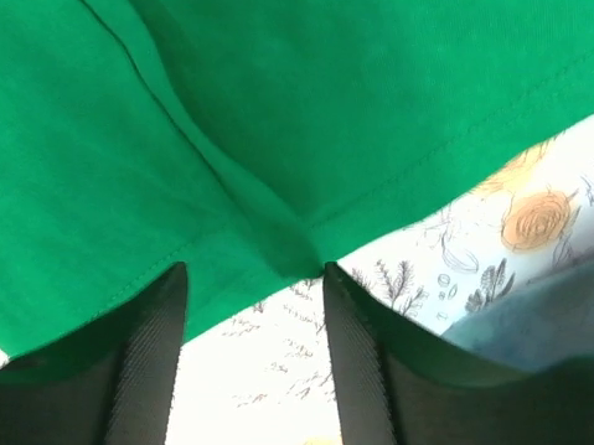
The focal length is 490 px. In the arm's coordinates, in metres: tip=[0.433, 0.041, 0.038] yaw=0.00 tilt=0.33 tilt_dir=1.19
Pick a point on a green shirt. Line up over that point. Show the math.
Green shirt: at (172, 67)
Where the gripper would land: (245, 223)
Error right in the picture ≈ -0.020 m
Error up in the picture ≈ 0.055 m
Picture right, in the arm's axes = (cos(yaw), sin(yaw)) = (cos(0.00), sin(0.00)) = (1.000, 0.000)
Picture up, in the arm's axes = (-sin(yaw), cos(yaw)) = (0.000, 1.000)
Move = error right · picture right + error up · picture up = -0.020 · (1.000, 0.000) + 0.055 · (0.000, 1.000) = (-0.020, 0.055) m
Goal = tip + move = (0.433, 0.041) + (-0.020, 0.055) = (0.413, 0.096) m
Distance to move = √((-0.020)² + 0.055²) = 0.059 m
Lined up before moving (within 0.02 m)? 0.059 ≥ 0.02, so no
